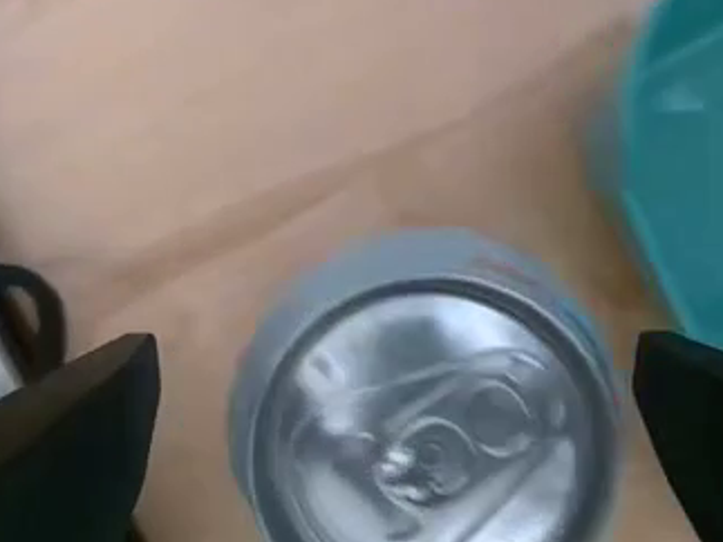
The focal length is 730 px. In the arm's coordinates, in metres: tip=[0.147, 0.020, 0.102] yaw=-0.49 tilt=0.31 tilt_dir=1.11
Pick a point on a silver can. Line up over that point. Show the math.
Silver can: at (424, 428)
Going straight down, the gripper lands at: (399, 368)
Error right in the image ≈ 0.003 m
Error up in the image ≈ -0.008 m
Image right, in the arm's axes = (cos(yaw), sin(yaw)) = (cos(-0.49), sin(-0.49)) = (0.882, -0.471)
Image up, in the arm's axes = (-sin(yaw), cos(yaw)) = (0.471, 0.882)
Move = error right * image right + error up * image up = 0.003 * (0.882, -0.471) + (-0.008) * (0.471, 0.882) = (-0.001, -0.008) m
New position = tip + move = (0.147, 0.020) + (-0.001, -0.008) = (0.146, 0.012) m
Length of the move = sqrt((-0.001)^2 + (-0.008)^2) = 0.008 m
Lined up before moving (within 0.02 m)? 0.008 < 0.02, so yes
